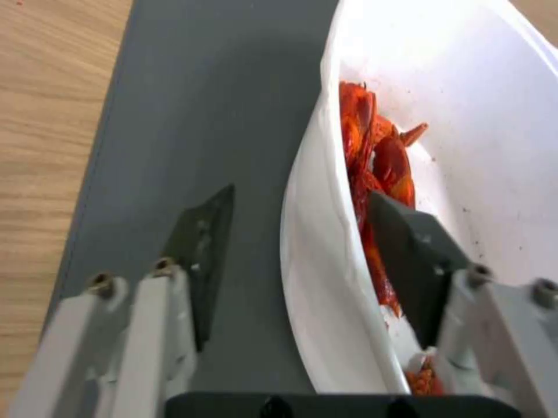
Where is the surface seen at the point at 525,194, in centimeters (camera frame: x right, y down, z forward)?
(17.5, -0.8, 20.0)

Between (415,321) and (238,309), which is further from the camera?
(238,309)

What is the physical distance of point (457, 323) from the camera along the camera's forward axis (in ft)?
0.257

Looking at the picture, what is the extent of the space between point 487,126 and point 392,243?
15.3cm

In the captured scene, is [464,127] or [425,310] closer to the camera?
[425,310]

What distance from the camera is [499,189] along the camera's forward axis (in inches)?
8.21

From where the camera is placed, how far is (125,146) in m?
0.164

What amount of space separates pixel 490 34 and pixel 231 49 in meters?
0.175

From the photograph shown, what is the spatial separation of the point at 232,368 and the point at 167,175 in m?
0.091

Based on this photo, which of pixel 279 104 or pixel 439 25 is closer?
pixel 439 25

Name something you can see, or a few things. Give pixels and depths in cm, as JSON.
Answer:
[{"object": "bowl", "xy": [494, 146], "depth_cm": 20.4}]

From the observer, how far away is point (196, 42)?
0.665ft

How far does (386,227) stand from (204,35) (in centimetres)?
17.0

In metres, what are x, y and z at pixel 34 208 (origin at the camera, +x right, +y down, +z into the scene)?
(-0.123, -0.001, 0.140)

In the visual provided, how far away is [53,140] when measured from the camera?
152 millimetres

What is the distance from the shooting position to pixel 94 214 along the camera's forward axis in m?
0.148

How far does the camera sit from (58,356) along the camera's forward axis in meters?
0.063

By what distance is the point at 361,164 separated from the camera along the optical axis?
17.0cm
